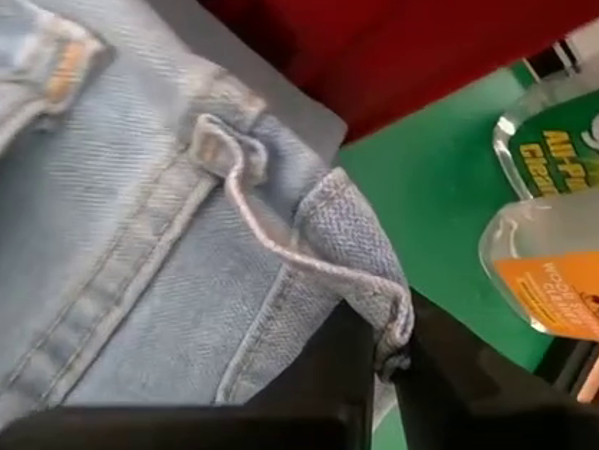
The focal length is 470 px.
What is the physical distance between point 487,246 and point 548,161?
5.7cm

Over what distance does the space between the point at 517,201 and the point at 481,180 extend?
24mm

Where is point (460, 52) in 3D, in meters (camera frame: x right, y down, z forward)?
(0.047, -0.050, 0.133)

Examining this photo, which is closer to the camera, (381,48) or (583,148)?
(381,48)

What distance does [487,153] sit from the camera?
0.276m

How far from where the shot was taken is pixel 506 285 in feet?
0.829

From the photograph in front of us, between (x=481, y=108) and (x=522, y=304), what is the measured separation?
120 millimetres

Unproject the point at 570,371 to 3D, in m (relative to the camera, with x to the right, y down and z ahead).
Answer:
(0.163, 0.088, 0.263)

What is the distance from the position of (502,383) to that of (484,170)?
0.237 m

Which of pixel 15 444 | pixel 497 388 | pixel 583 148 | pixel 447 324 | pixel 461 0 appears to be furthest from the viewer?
pixel 583 148

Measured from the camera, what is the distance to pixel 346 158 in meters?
0.237

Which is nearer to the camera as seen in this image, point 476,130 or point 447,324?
point 447,324

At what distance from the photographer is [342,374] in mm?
63

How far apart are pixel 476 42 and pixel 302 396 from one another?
4.43 inches

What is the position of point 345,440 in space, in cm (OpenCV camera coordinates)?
(0.4, 1.7, 3.6)

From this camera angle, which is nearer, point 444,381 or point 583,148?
point 444,381

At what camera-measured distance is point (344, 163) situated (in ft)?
0.776

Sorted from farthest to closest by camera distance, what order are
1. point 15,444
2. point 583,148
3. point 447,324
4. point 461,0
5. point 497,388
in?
1. point 583,148
2. point 461,0
3. point 447,324
4. point 497,388
5. point 15,444

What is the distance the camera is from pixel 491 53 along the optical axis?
0.130 m

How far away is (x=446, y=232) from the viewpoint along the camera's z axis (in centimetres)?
25.7

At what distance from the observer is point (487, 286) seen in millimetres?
264

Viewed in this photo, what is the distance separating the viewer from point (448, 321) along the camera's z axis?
0.263ft

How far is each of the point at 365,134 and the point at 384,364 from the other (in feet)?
0.397
